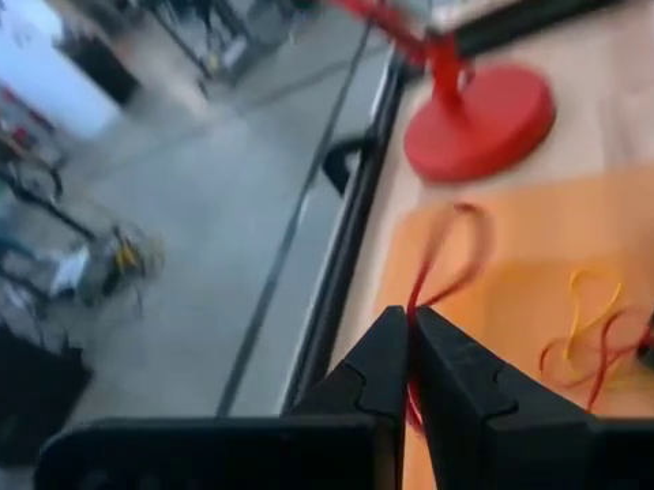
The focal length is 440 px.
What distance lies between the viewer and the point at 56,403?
2244 millimetres

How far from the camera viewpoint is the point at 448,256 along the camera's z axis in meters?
0.340

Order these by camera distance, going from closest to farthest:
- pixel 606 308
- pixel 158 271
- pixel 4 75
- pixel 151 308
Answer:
pixel 606 308 → pixel 151 308 → pixel 158 271 → pixel 4 75

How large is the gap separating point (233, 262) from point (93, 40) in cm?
383.7

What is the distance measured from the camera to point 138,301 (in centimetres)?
262.2

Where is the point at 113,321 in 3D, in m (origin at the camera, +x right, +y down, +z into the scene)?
(-1.212, 0.442, 2.642)

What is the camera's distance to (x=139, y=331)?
2.405 m

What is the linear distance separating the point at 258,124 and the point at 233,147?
24.2cm

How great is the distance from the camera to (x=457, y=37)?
535 mm

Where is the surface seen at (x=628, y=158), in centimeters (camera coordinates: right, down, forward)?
(22.5, -6.5, 30.7)

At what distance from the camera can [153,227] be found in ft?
10.351

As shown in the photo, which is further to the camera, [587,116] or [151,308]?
[151,308]

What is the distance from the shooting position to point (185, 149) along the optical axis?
377.6 cm

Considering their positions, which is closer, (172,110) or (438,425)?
(438,425)

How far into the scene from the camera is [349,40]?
3266 mm

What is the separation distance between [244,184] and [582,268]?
260.5cm

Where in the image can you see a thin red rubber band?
(455, 252)

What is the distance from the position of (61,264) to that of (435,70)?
3.445 m
